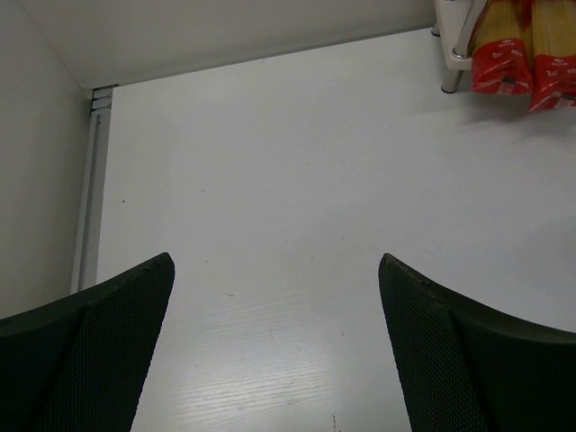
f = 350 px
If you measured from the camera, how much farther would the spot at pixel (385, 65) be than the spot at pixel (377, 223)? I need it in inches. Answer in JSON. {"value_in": 6.3}
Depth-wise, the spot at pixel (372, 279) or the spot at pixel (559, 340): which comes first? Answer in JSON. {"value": "spot at pixel (559, 340)"}
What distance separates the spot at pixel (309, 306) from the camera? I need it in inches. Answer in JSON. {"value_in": 17.0}
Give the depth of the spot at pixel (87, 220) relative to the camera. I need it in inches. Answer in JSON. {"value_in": 21.1}
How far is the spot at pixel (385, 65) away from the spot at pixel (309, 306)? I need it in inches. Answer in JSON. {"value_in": 18.4}
